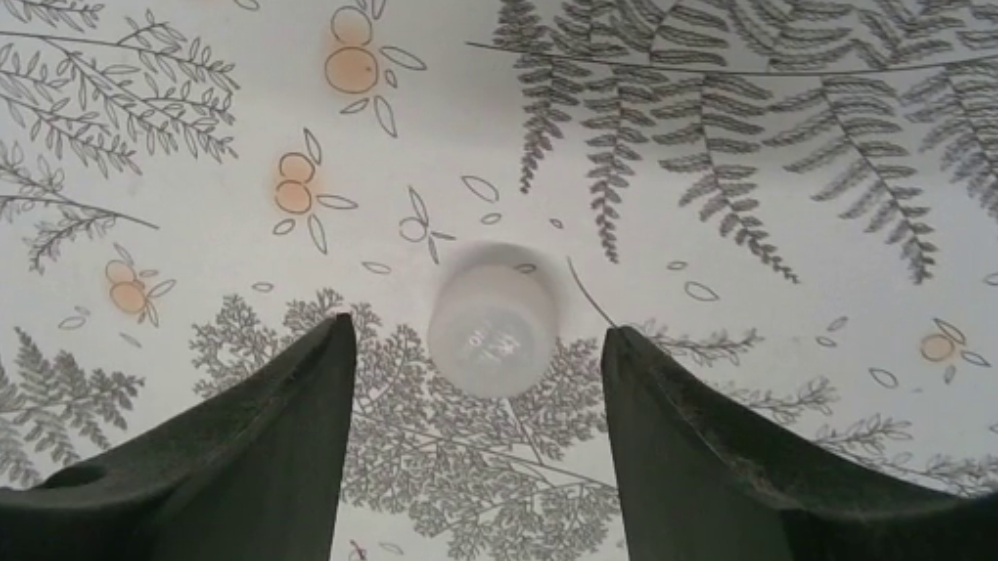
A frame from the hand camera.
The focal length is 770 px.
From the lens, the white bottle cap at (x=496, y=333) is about 7.5 inches away.
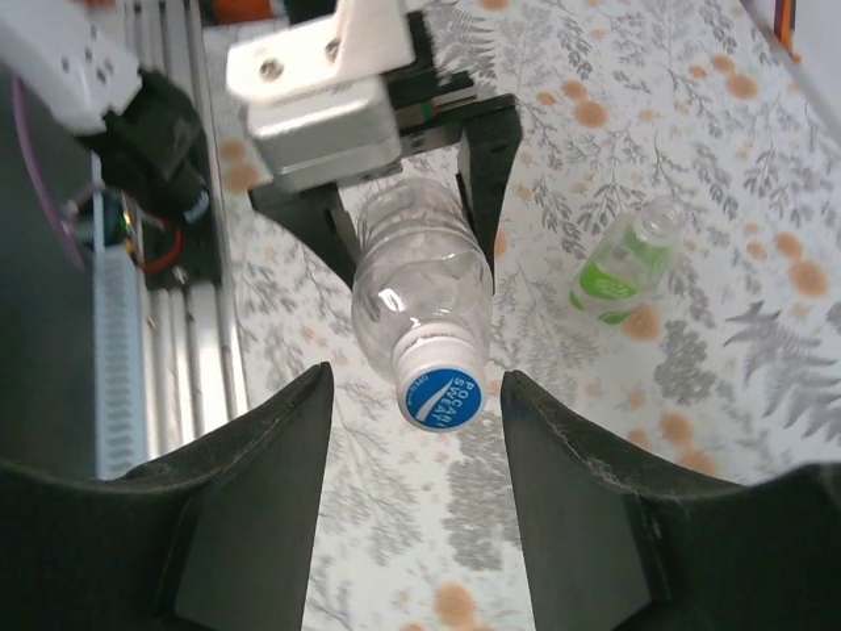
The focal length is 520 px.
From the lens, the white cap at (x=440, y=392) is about 6.4 inches away.
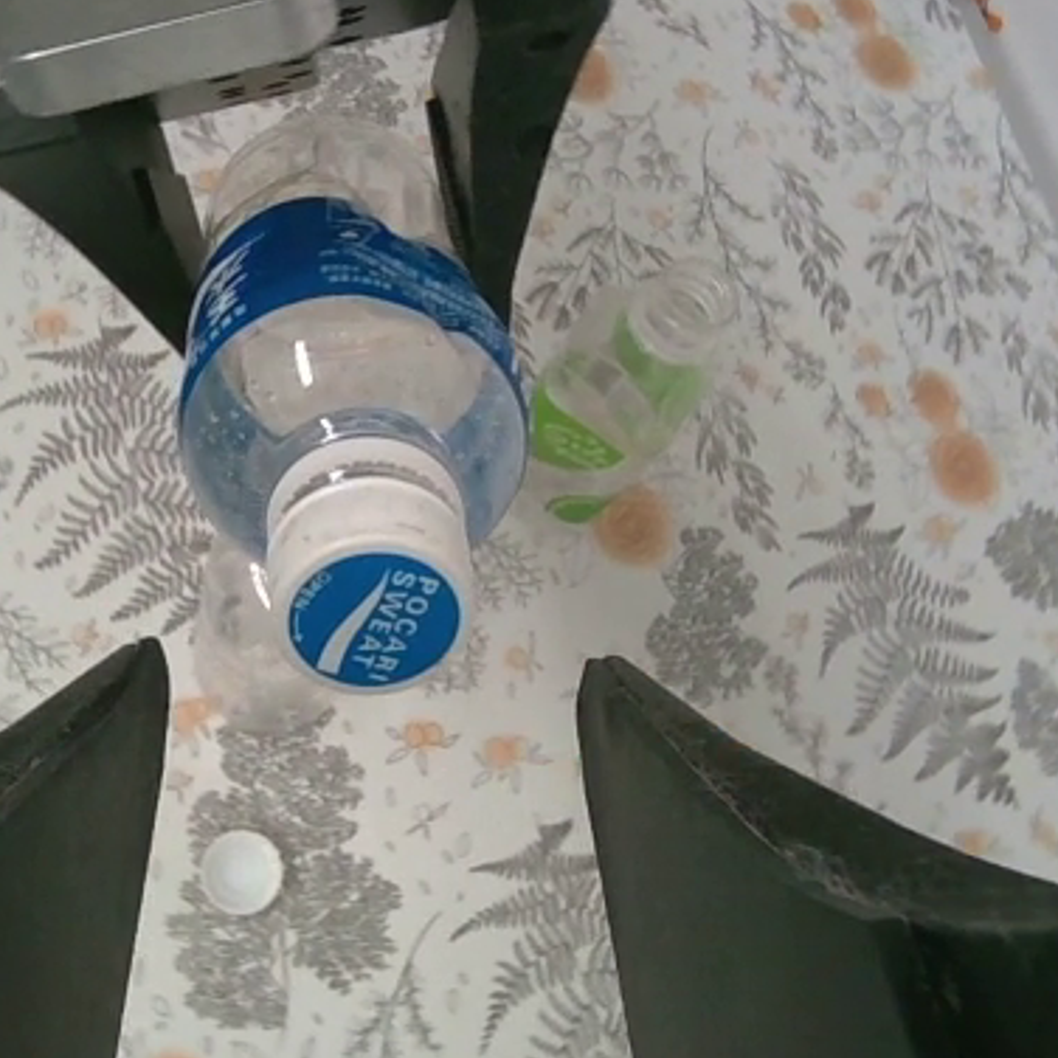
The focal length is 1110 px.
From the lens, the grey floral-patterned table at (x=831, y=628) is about 20.6 inches away.
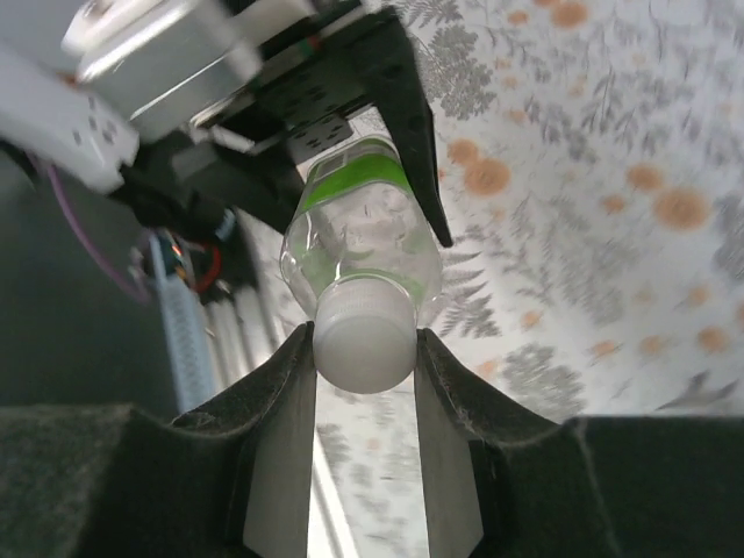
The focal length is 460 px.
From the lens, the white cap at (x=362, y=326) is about 5.2 inches away.
